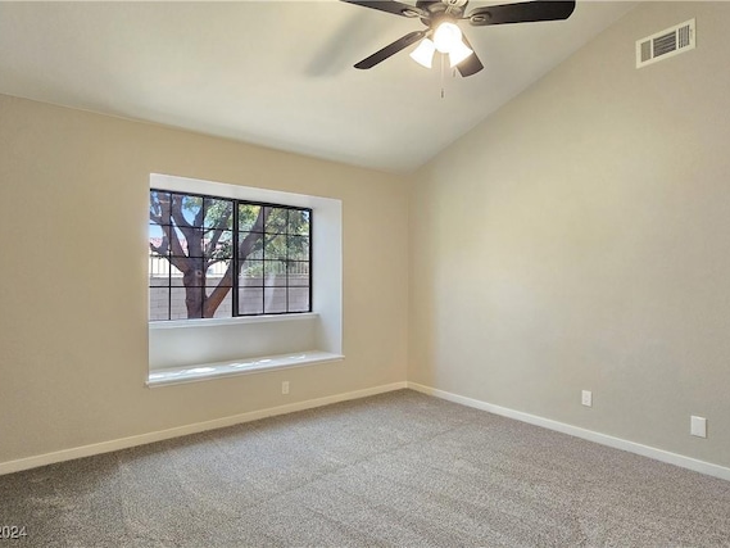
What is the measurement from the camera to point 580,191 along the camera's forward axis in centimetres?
350

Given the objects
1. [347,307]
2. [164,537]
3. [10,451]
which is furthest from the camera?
[347,307]

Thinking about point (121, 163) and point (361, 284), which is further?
point (361, 284)

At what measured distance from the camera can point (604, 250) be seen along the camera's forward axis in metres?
3.36

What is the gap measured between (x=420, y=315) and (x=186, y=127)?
2.96 meters

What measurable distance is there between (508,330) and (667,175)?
1740 mm

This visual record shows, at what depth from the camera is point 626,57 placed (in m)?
3.23

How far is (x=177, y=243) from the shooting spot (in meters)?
4.16

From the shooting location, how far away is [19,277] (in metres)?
2.83

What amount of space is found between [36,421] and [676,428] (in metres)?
4.28

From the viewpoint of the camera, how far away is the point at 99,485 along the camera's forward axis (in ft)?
8.59

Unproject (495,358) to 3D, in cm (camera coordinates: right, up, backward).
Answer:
(123, -80, -412)

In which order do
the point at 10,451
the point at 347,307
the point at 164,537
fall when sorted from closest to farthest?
the point at 164,537 → the point at 10,451 → the point at 347,307

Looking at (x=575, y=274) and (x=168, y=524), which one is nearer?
(x=168, y=524)

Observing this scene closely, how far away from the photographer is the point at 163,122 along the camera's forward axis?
337cm

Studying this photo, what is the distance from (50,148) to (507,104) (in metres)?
3.66

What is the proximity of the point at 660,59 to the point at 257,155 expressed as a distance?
318cm

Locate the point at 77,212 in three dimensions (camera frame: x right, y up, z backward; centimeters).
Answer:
(-199, 43, -304)

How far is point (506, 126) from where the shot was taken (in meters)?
4.03

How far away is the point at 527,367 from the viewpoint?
3.86 meters

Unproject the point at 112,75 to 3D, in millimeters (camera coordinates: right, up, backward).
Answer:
(-1636, 1287, -2835)

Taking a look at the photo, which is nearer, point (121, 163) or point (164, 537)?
point (164, 537)

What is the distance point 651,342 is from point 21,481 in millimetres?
4209
